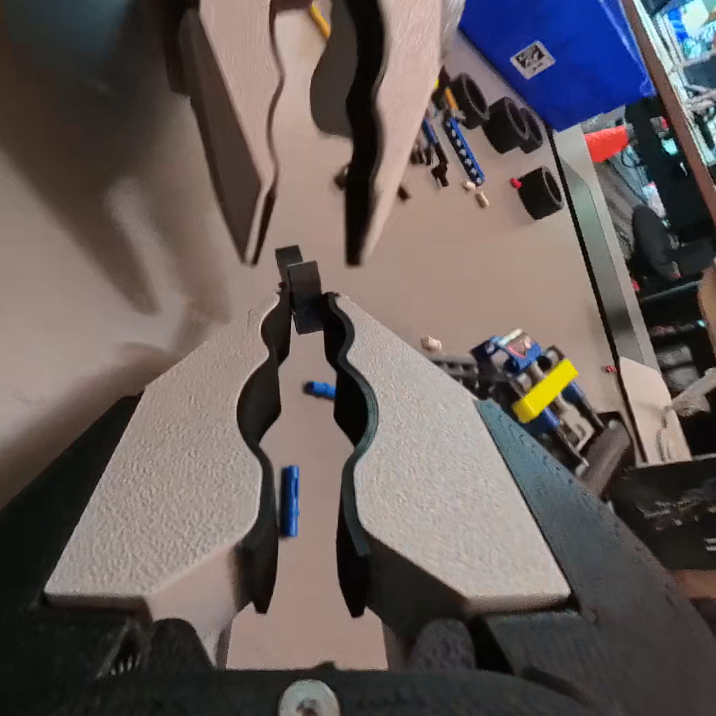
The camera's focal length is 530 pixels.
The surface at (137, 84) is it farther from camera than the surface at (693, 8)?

no

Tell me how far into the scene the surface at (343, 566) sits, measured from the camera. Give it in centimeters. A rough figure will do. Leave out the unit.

17

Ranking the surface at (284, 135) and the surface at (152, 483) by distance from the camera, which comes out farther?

surface at (284, 135)

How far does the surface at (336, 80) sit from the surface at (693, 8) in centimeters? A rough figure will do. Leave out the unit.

658

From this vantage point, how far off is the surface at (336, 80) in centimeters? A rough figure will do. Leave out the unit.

18

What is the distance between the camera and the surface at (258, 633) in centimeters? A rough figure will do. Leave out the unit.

16

